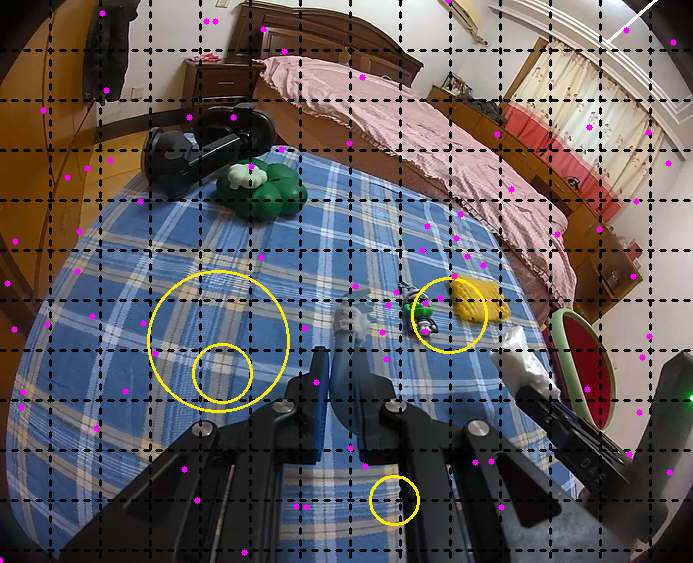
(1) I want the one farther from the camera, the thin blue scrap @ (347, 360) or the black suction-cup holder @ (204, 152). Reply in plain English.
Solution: Of the thin blue scrap @ (347, 360) and the black suction-cup holder @ (204, 152), the more remote from the camera is the black suction-cup holder.
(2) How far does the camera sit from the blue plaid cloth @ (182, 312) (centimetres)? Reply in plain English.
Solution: The camera is separated from the blue plaid cloth @ (182, 312) by 16.3 centimetres.
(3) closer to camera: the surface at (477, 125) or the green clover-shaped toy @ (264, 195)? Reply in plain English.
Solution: In the comparison between the surface at (477, 125) and the green clover-shaped toy @ (264, 195), the closer to the camera is the green clover-shaped toy @ (264, 195).
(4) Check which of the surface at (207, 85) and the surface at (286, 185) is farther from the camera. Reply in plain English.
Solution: In terms of distance to the camera, between the surface at (207, 85) and the surface at (286, 185) the larger belongs to the surface at (207, 85).
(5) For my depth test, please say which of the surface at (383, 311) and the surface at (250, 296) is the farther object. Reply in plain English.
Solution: Out of the surface at (383, 311) and the surface at (250, 296), the one further from the camera is the surface at (383, 311).
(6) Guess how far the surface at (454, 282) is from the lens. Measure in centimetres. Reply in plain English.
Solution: The z-distance from the camera to the surface at (454, 282) is 27.7 centimetres.
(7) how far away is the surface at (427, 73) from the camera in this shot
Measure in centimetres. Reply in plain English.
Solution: Looking through the camera, the surface at (427, 73) is about 235.1 centimetres away.
